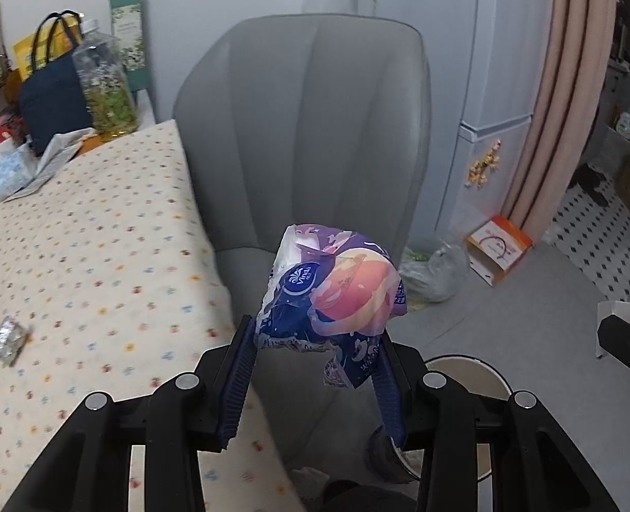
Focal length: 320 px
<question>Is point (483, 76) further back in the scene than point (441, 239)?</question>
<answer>no</answer>
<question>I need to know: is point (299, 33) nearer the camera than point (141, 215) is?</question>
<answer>no</answer>
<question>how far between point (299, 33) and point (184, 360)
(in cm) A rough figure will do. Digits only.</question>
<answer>50</answer>
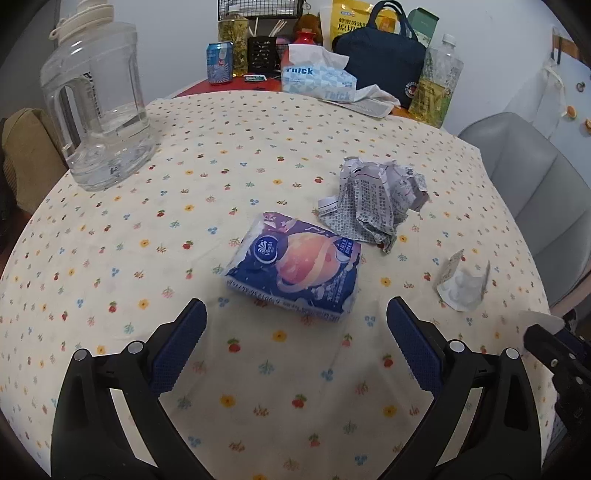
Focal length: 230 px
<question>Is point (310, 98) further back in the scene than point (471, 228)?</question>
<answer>yes</answer>
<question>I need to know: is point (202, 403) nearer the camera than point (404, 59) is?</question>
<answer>yes</answer>
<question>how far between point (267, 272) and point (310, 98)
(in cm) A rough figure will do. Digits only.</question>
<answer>35</answer>
